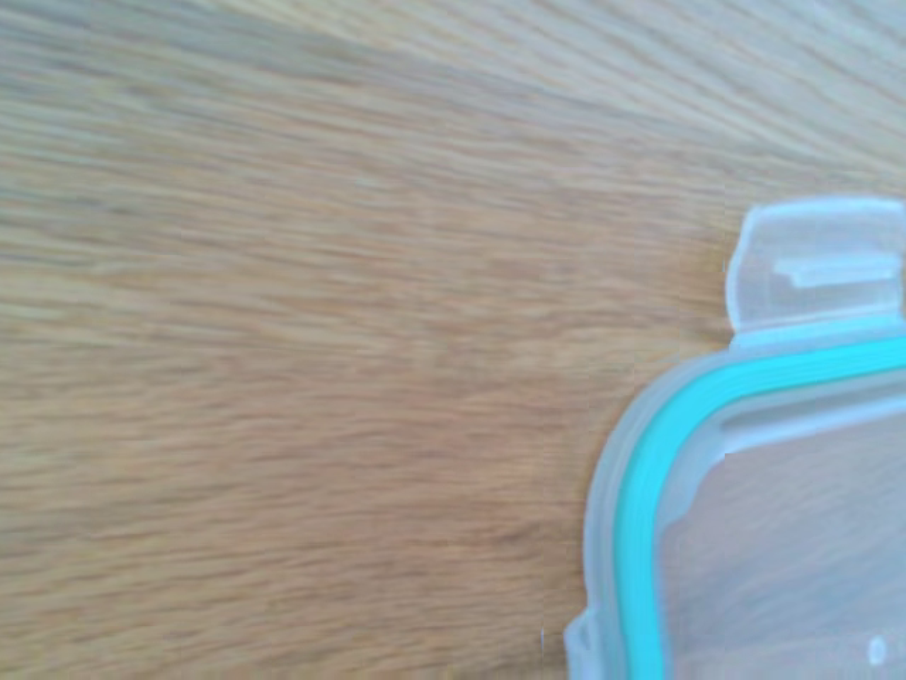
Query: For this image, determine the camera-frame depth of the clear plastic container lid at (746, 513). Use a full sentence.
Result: From where the picture was taken, the clear plastic container lid at (746, 513) is about 16.9 cm away.
